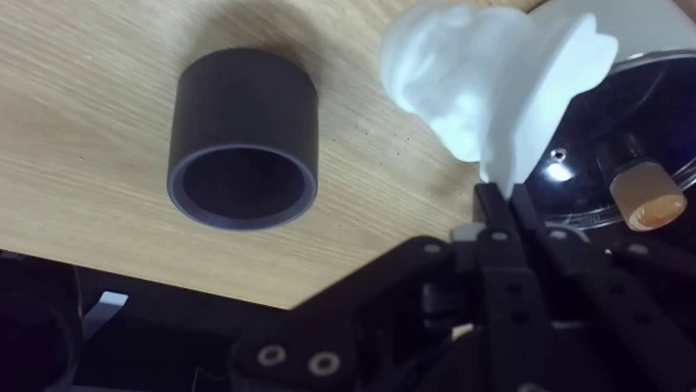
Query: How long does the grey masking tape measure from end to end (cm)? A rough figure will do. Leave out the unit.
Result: 12
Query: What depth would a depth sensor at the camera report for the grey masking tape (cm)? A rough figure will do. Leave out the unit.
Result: 28
